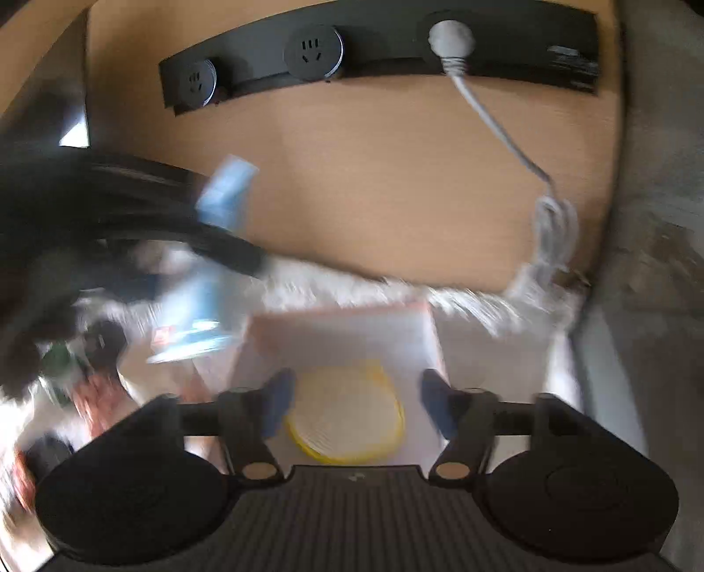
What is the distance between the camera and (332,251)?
38.7cm

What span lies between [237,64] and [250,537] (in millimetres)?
381

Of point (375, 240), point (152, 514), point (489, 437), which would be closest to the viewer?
point (152, 514)

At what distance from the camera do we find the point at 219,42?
25.2 centimetres

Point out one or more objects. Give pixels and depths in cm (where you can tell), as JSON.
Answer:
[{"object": "black socket strip", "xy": [374, 44], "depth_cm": 22.5}, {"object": "table", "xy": [374, 175], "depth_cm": 31.7}, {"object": "white box", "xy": [342, 334], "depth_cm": 36.3}, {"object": "grey cable", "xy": [506, 136]}, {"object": "blue pack", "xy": [224, 193]}, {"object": "white cloth", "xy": [396, 290], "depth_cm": 34.3}]

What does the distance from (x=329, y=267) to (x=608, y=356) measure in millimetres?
322

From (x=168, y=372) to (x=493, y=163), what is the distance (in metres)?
0.36

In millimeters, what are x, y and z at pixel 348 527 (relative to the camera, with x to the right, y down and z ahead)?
(-1, 37, 42)

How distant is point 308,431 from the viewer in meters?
0.27

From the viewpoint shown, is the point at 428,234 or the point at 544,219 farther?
the point at 428,234

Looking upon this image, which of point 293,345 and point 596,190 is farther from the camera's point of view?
point 293,345

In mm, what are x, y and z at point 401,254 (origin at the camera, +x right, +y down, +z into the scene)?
(54, -49, 363)

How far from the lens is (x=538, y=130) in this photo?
235 millimetres

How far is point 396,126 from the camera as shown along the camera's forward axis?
0.920ft

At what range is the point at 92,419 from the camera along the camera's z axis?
0.911ft

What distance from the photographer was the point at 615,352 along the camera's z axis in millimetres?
188

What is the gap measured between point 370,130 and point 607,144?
242mm

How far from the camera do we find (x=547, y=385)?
10.50 inches
